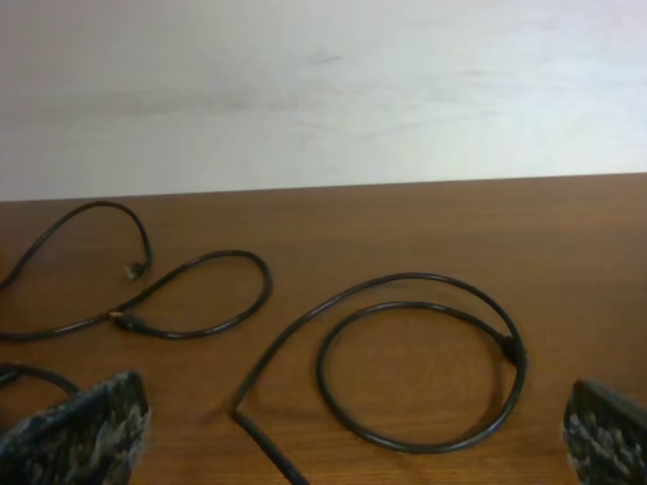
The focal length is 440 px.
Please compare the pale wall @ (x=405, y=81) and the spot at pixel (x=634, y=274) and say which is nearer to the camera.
the spot at pixel (x=634, y=274)
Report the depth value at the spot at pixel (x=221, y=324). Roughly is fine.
about 38 centimetres
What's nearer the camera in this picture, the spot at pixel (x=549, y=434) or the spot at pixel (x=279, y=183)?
the spot at pixel (x=549, y=434)
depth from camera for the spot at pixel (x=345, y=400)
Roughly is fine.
about 30 centimetres
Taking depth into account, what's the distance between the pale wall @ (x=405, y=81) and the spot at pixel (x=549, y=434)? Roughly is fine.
about 44 centimetres
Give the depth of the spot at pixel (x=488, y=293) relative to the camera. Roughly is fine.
about 39 centimetres
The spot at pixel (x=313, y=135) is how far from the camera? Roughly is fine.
about 59 centimetres
